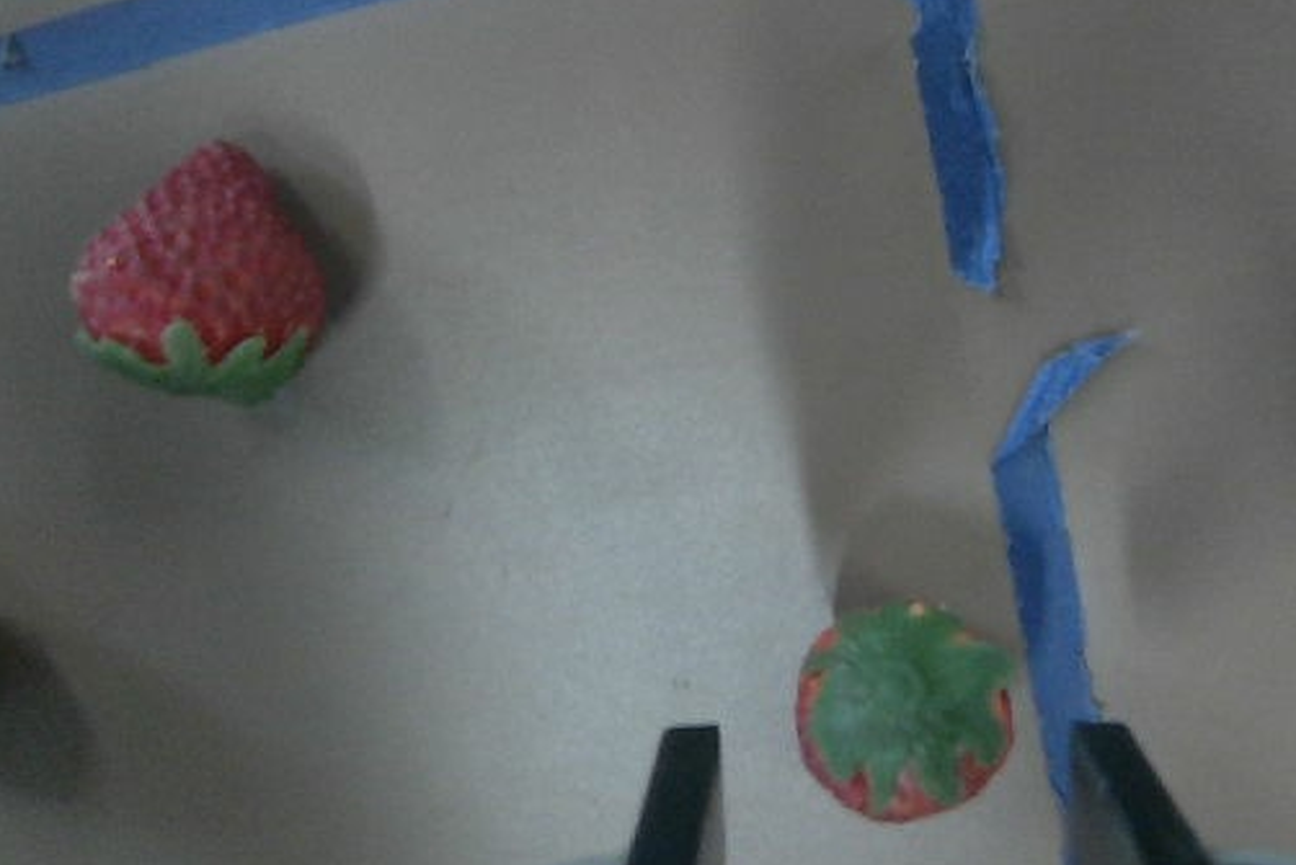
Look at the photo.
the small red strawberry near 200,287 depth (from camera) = 6.2 in
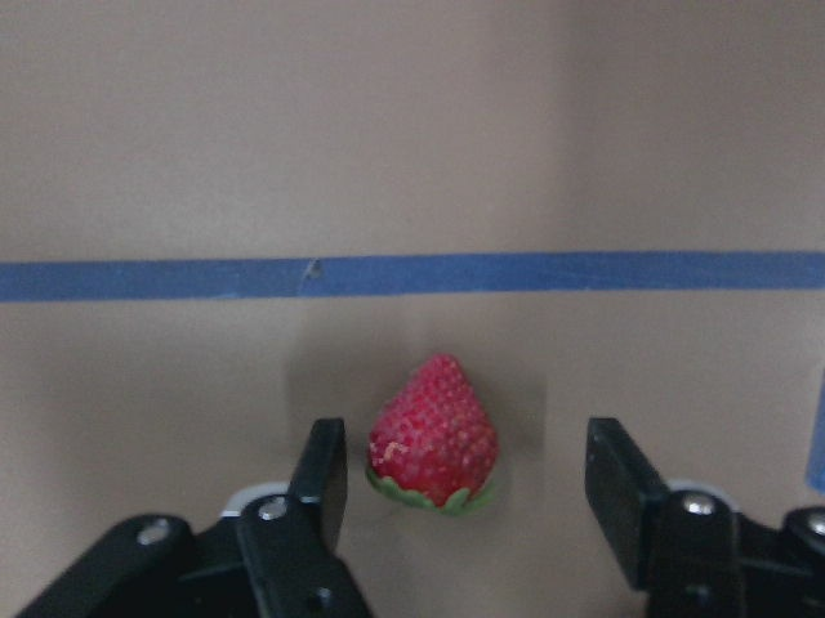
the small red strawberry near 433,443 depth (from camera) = 5.2 in
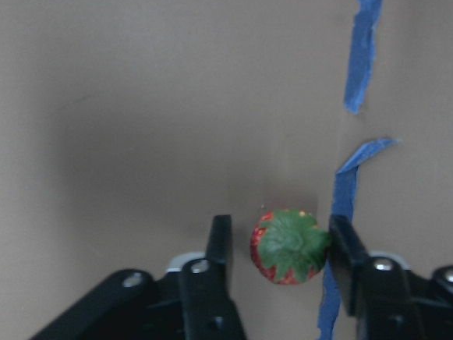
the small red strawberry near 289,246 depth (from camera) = 5.4 in
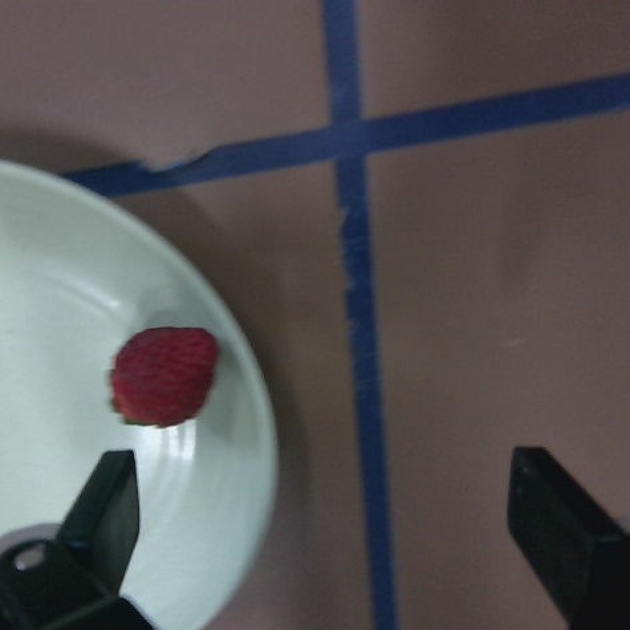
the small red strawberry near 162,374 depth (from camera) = 7.1 in
